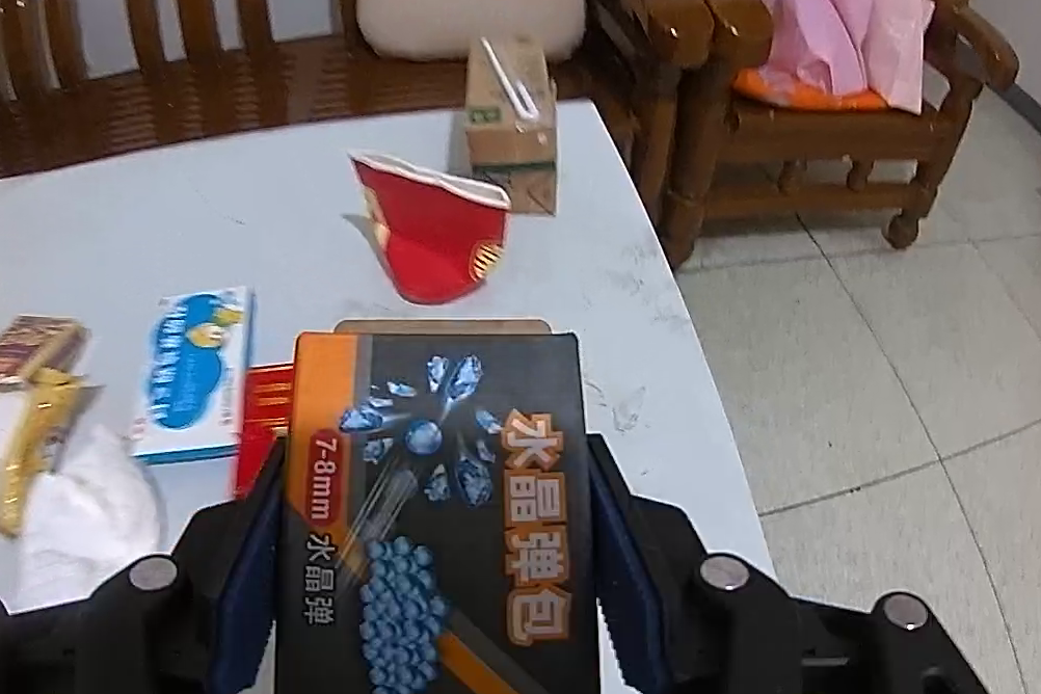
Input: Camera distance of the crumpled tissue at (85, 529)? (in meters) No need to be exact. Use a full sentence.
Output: From where the picture was taken, the crumpled tissue at (85, 529) is about 0.25 meters away.
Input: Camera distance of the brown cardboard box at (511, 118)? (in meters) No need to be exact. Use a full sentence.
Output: From where the picture was taken, the brown cardboard box at (511, 118) is about 0.38 meters away.
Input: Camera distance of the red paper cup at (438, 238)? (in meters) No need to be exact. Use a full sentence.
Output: From where the picture was taken, the red paper cup at (438, 238) is about 0.36 meters away.
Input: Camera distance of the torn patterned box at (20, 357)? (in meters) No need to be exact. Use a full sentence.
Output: From where the picture was taken, the torn patterned box at (20, 357) is about 0.33 meters away.
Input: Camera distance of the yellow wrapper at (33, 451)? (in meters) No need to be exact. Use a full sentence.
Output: From where the picture was taken, the yellow wrapper at (33, 451) is about 0.29 meters away.
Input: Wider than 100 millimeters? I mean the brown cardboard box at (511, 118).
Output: No.
